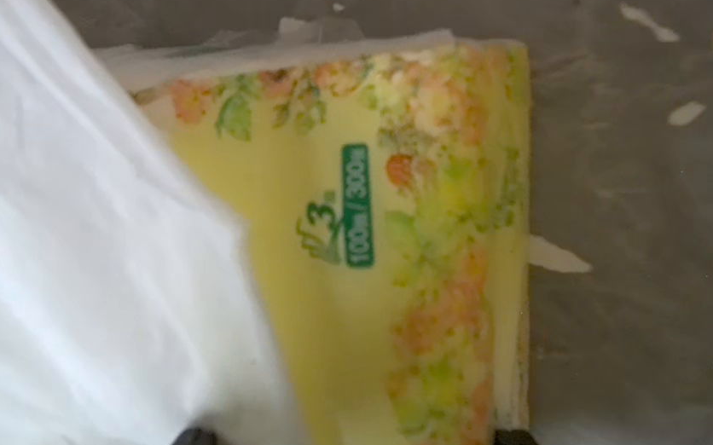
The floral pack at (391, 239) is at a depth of 7.9 centimeters.
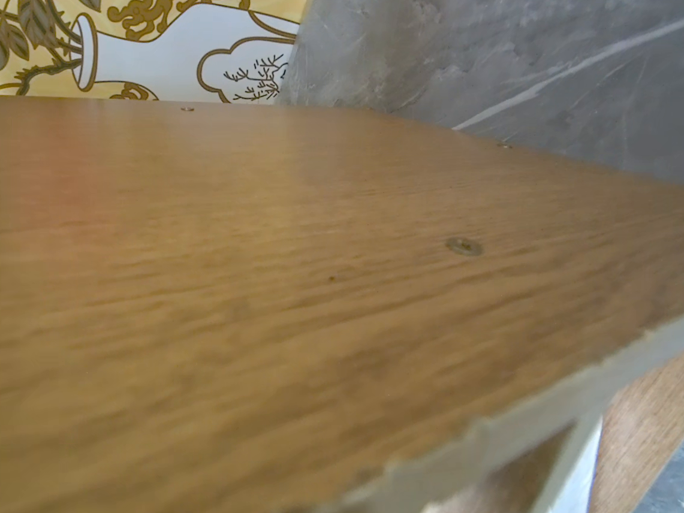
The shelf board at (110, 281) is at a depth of 6.4 centimeters.
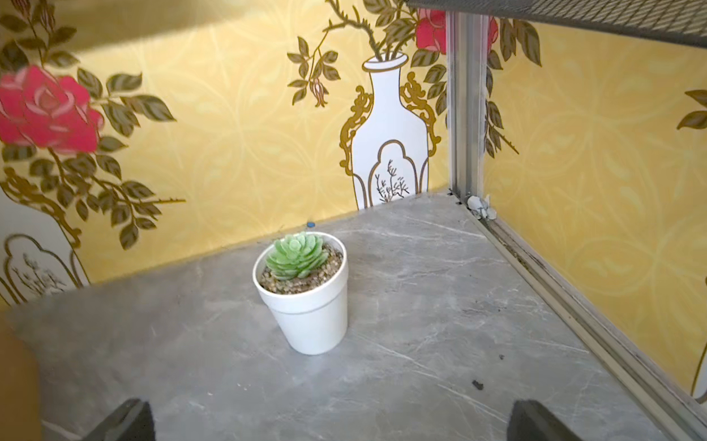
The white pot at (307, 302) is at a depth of 34.7 centimeters.
